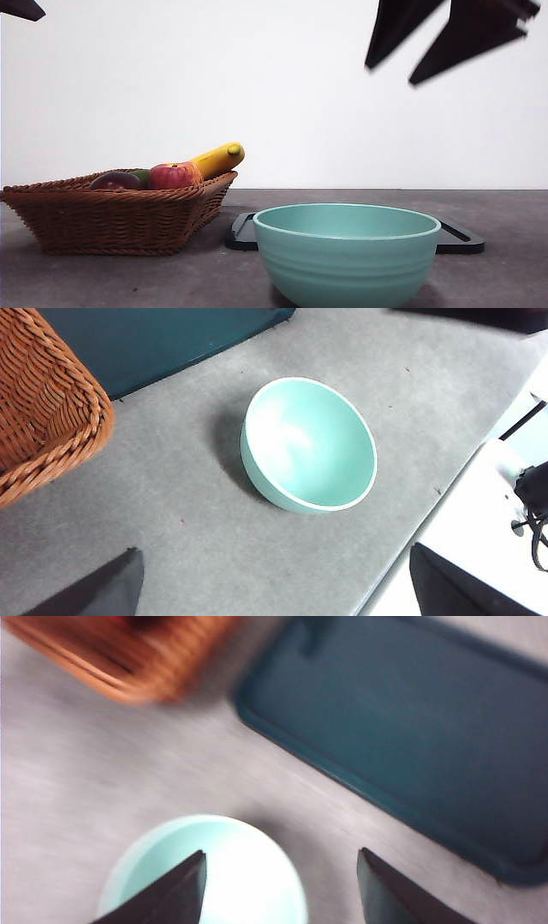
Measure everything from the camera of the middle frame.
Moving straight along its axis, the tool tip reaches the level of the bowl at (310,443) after 296 mm.
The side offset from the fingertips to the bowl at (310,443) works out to 30 mm to the right.
